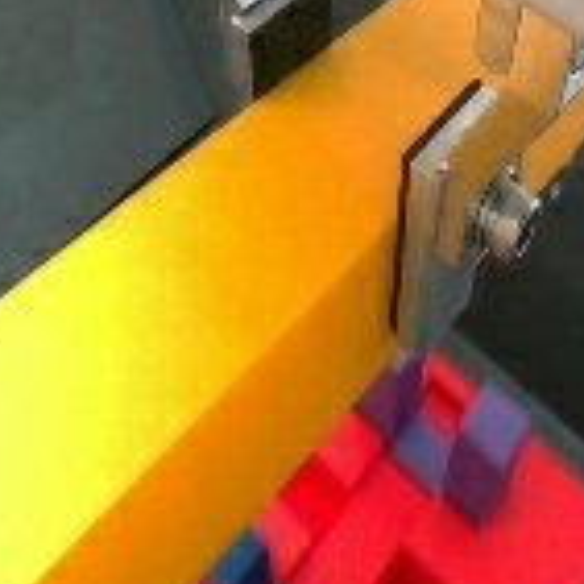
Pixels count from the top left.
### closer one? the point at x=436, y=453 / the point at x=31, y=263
The nearer one is the point at x=436, y=453.

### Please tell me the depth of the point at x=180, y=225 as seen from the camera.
Close to 12.9 centimeters.

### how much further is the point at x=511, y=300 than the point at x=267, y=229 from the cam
Roughly 33.2 centimeters.

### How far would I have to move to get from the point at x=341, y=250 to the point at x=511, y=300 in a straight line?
They're about 36.6 centimeters apart.

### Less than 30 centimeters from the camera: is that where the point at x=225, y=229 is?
Yes.

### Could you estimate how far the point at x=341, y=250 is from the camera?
The point at x=341, y=250 sits about 12.8 centimeters away.

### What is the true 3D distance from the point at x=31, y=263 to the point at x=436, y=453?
Best guess: 36.1 centimeters.

